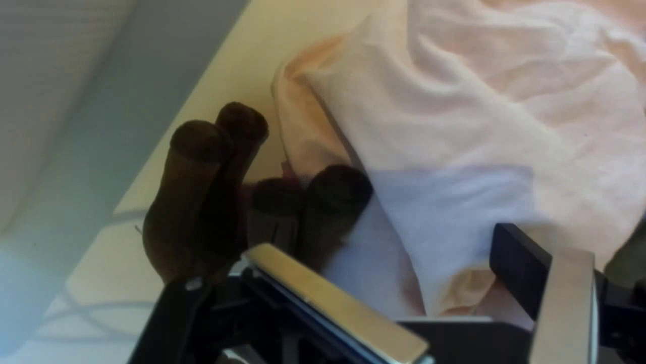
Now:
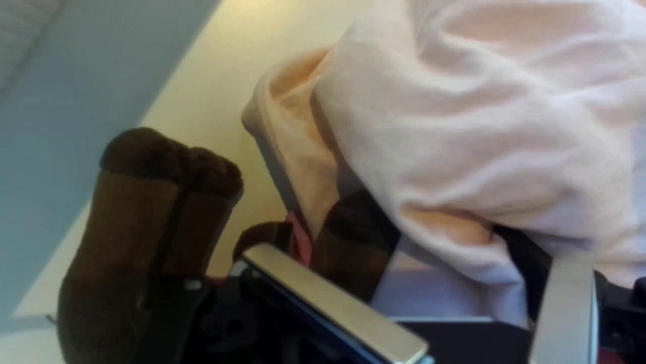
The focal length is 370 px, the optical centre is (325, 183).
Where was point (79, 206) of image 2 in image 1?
[155, 141]
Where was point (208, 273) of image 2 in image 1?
[242, 193]
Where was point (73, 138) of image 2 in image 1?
[149, 91]
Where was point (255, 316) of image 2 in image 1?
on the gripper
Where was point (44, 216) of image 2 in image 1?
[131, 145]
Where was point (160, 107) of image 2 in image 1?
[209, 71]
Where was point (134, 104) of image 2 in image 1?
[190, 68]
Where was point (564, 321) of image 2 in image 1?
on the gripper
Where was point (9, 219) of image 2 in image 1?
[109, 145]
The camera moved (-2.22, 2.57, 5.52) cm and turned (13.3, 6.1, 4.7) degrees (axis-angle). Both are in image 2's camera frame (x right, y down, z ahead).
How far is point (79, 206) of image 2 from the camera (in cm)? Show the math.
Match in image 1: (155, 141)
Lens distortion: small
Corrected for the turn = (155, 141) rotated by (-13.3, -6.1, -4.7) degrees = (104, 244)
Parallax in y = 244 - 206 = 38 px
Pixels from centre = 244 - 183 = 61 px
Depth = (focal length * move down - pixels from centre * move ahead) / parallax = (370 * 2.57 - 61 * 5.52) / 38 = (950.9 - 336.72) / 38 = 614.18 / 38 = 16.2 cm
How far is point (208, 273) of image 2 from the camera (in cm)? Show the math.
Match in image 1: (242, 193)
Lens distortion: small
Corrected for the turn = (242, 193) rotated by (-13.3, -6.1, -4.7) degrees = (200, 292)
Parallax in y = 292 - 273 = 19 px
Pixels from centre = 292 - 183 = 109 px
Depth = (focal length * move down - pixels from centre * move ahead) / parallax = (370 * 2.57 - 109 * 5.52) / 19 = (950.9 - 601.68) / 19 = 349.22 / 19 = 18.4 cm
